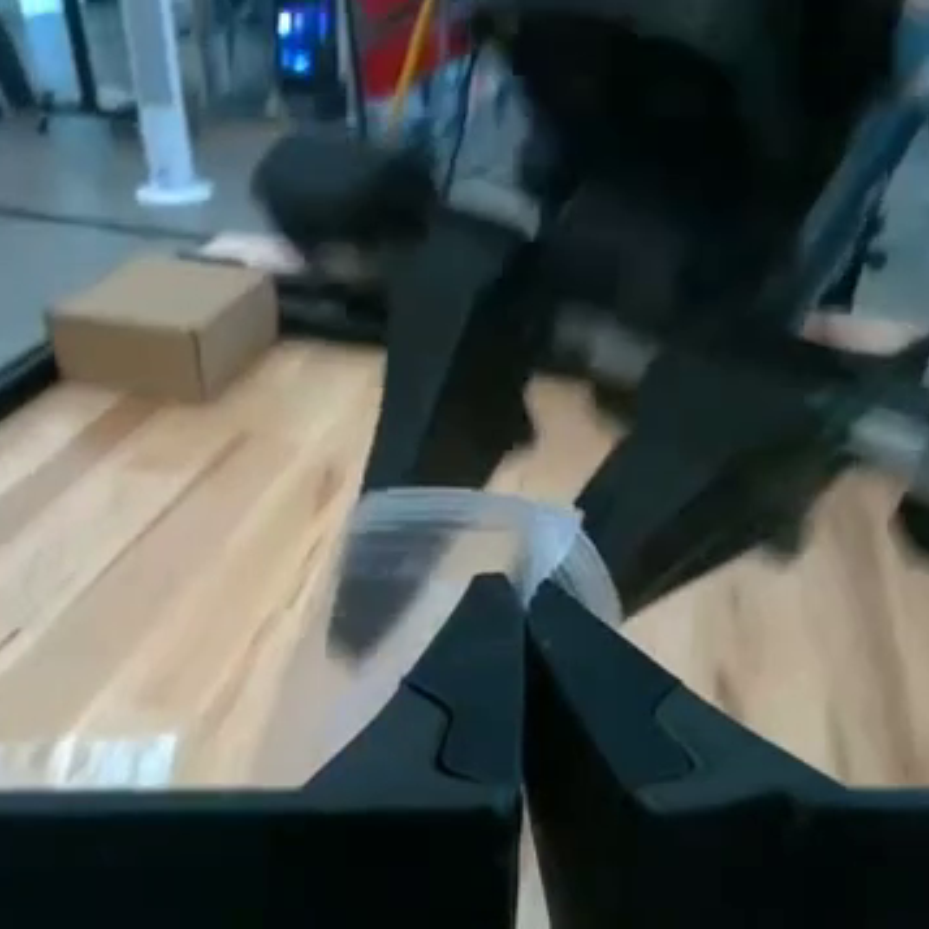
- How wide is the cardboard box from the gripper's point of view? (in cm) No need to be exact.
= 14
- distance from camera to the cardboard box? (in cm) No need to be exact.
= 50
